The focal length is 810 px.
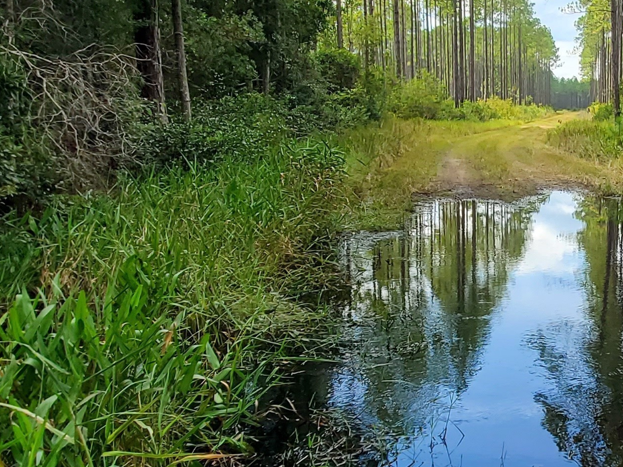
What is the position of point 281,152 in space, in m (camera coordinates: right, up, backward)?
(-0.23, 1.22, -13.33)

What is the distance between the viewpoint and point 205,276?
6647mm

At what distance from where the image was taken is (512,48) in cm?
6409

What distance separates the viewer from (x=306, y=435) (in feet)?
15.9

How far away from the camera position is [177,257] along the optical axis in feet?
21.4

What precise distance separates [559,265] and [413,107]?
23.6 meters

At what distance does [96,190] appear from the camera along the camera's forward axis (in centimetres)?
846

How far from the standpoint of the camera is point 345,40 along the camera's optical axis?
1387 inches

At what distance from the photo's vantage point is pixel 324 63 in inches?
1003

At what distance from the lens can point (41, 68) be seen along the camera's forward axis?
8.64 meters

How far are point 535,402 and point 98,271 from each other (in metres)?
3.02

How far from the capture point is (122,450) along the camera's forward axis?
133 inches

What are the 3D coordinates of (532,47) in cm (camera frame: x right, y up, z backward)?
(2073, 1702, -7277)

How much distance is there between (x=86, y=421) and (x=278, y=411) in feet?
5.73

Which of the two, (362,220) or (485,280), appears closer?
(485,280)

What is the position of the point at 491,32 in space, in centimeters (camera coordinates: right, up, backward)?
(1215, 1299, -5240)

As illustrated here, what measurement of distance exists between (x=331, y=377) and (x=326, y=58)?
21.1m

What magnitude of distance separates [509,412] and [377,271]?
4.35 m

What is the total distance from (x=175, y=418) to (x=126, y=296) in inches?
42.9
